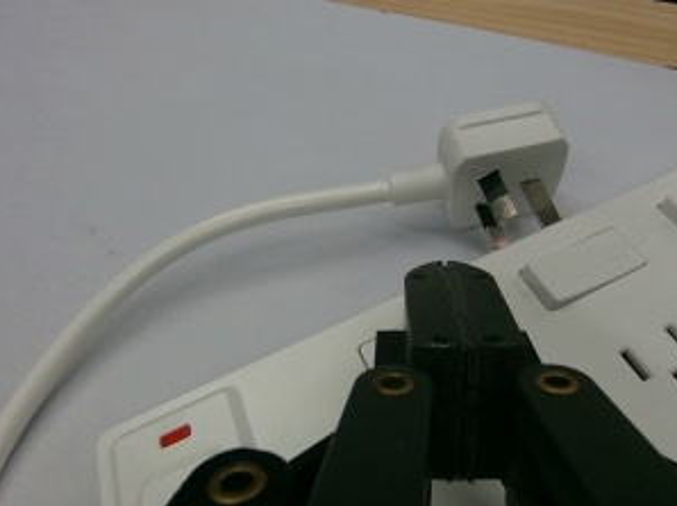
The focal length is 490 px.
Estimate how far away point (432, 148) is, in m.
0.195
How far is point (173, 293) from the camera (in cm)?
16.3
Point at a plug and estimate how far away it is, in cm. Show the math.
Position in the image: (494, 178)
Endpoints: (394, 193), (567, 156)
Size in the image = √((567 - 394)² + (193 - 156)²) = 177 px
True size ≈ 5.3 cm
Depth = focal length · true size / size in the image = 490 · 5.3 / 177 = 14.7 cm
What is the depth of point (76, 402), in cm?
14.2
